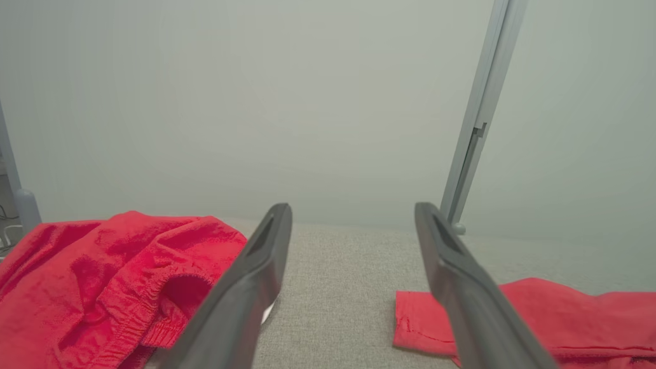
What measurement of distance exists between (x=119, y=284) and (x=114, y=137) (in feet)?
1.903

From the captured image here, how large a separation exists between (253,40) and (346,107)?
0.222 metres

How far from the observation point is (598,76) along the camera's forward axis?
0.627 meters

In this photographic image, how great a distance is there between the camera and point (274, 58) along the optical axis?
2.091 feet

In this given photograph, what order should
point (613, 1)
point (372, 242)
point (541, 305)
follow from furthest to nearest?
point (613, 1) > point (372, 242) > point (541, 305)

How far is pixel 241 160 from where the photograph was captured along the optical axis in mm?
715

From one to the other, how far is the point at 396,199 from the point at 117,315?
2.005 feet

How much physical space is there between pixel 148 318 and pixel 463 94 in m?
0.665

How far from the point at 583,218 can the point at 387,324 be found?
31.40 inches

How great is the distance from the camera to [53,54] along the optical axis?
2.112 ft

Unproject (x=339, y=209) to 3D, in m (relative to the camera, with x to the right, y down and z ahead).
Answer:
(0.031, 0.060, 0.755)

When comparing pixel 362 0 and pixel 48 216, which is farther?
pixel 48 216

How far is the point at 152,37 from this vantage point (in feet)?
2.065

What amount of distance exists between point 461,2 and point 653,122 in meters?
0.570

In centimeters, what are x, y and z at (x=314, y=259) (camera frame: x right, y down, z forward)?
(-1.3, 8.8, 36.7)

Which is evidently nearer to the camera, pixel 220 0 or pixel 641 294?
pixel 641 294

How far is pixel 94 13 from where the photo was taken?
614 mm

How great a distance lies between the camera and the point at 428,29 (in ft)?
1.993

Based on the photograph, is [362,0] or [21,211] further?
[21,211]

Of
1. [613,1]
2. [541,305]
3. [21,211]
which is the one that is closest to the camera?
[541,305]

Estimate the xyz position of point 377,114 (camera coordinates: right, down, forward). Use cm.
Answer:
(11.0, -15.2, 67.2)

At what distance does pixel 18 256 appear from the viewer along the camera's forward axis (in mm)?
229

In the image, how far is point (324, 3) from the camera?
59.8 cm
